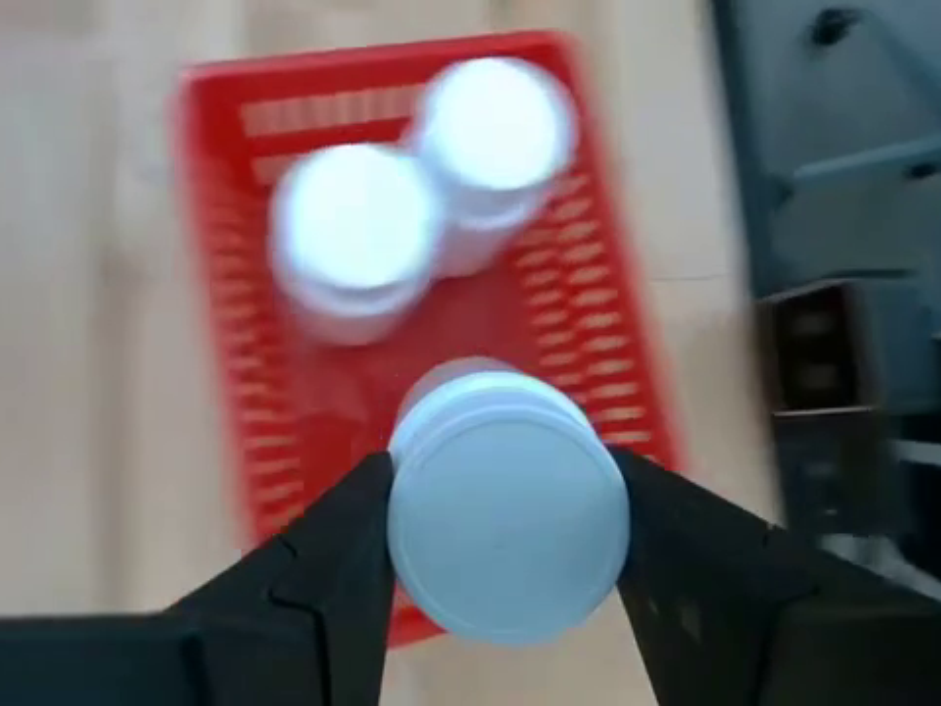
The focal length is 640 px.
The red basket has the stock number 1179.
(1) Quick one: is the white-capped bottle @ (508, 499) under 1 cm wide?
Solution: No.
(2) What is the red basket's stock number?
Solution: The red basket's stock number is 1179.
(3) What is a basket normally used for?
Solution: Holding and carrying things.
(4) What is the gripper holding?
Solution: The gripper is holding a container with a round, pale lid.
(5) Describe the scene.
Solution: A black gripper holds a container with a round, pale lid above a red plastic basket. Two more white-topped containers stand inside the basket, which rests on a light wooden surface. Some blurry dark grey equipment is visible on the right.
